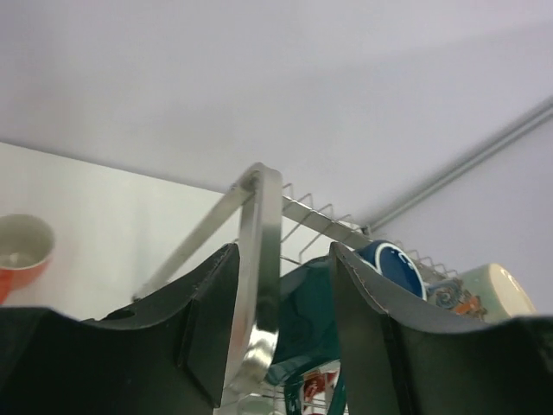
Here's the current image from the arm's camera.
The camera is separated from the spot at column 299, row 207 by 14.8 in.
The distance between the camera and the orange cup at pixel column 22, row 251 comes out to 18.5 in.
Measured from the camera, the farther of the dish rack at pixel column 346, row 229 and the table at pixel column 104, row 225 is the table.
